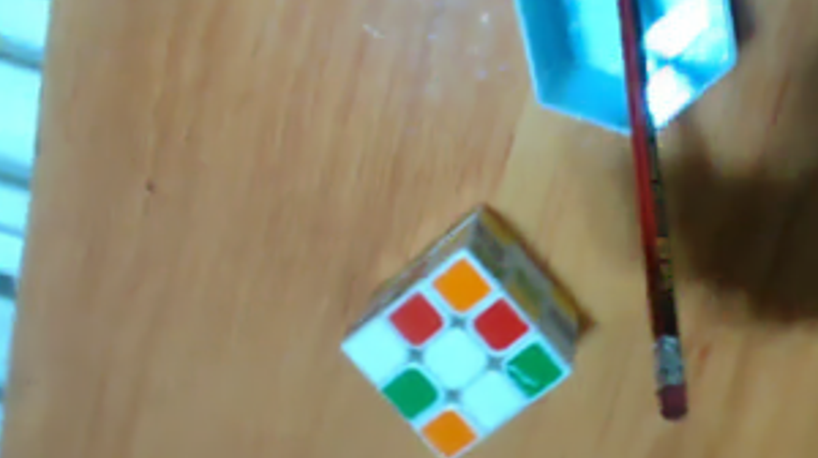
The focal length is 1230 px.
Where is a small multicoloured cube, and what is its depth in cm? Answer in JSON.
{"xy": [459, 344], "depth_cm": 39.8}
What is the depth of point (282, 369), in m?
0.468
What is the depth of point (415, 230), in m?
0.444
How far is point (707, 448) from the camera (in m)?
0.465
